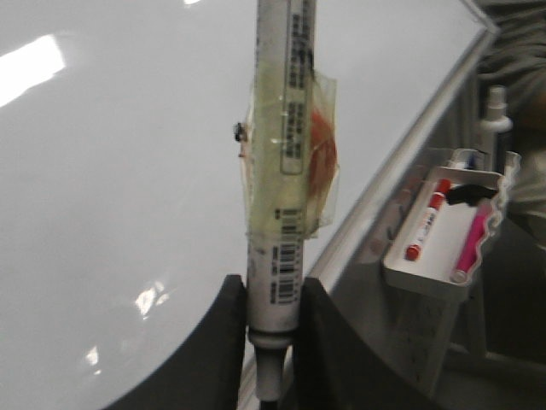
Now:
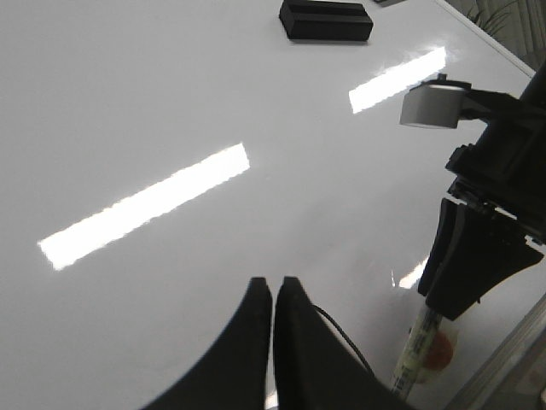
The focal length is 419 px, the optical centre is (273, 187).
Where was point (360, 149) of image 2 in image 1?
out of view
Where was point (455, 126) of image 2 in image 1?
moved
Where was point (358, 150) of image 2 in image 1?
out of view
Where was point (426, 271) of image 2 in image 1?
moved
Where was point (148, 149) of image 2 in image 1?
out of view
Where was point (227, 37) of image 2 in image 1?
out of view
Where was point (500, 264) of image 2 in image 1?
moved
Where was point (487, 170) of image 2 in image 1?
out of view
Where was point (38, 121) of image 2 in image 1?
out of view
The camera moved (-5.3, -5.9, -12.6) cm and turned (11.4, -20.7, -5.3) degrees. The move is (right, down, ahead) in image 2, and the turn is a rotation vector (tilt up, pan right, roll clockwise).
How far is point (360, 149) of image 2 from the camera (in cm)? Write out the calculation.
Same point in image 1: out of view, so can't triangulate
Depth: about 47.1 cm
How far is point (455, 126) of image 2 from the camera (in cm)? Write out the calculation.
Same point in image 1: it moved, so can't triangulate
Depth: about 24.9 cm
